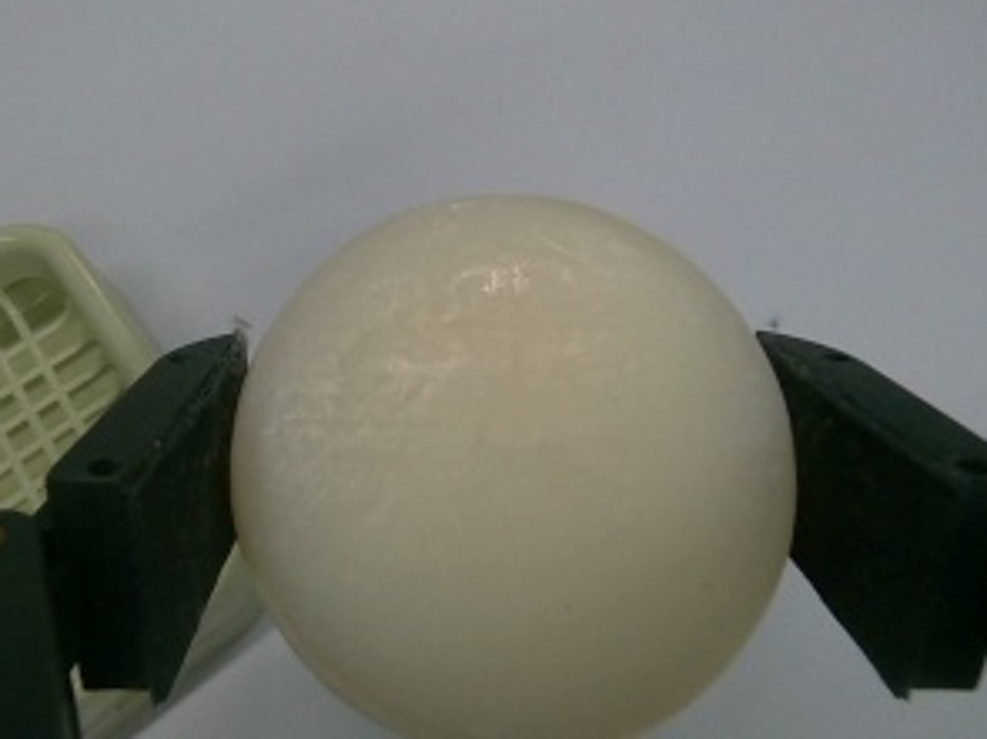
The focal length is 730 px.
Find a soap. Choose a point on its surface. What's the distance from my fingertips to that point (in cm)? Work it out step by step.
Where the fingertips would meet: pixel (483, 386), depth ~ 11.4 cm
Soap: pixel (513, 473), depth ~ 7.2 cm
Forward = object depth - fingertip depth = 7.2 - 11.4 = -4.2 cm
Right of the fingertips ~ -0.1 cm
Down from the fingertips ~ 0.6 cm
Distance = sqrt(forward**2 + right**2 + down**2) = sqrt((-4.2)**2 + (-0.1)**2 + 0.6**2) = 4.2 cm
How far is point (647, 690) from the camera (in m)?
0.072
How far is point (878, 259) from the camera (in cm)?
21.5
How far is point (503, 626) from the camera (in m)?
0.070
